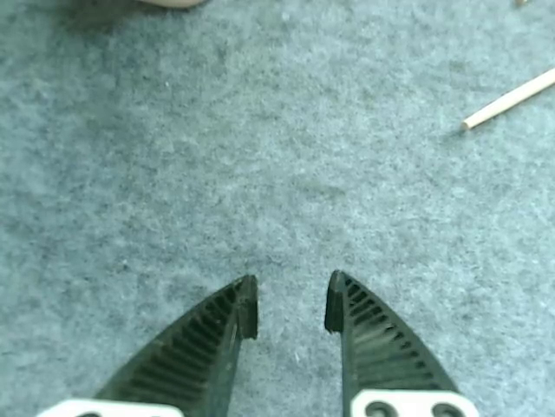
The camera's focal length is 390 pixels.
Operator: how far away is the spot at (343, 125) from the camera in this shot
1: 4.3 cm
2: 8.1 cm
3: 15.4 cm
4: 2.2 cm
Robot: 3: 15.4 cm
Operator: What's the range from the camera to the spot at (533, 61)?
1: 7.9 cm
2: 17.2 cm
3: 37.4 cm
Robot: 2: 17.2 cm
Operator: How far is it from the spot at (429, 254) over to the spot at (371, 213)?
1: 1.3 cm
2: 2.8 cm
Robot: 2: 2.8 cm
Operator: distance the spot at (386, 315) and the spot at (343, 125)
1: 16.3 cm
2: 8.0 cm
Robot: 2: 8.0 cm
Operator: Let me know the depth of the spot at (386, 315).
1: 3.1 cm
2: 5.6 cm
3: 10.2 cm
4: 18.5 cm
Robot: 3: 10.2 cm
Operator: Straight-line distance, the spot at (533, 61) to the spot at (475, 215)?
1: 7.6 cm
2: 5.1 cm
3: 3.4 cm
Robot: 1: 7.6 cm
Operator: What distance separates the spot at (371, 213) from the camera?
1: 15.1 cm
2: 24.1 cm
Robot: 1: 15.1 cm
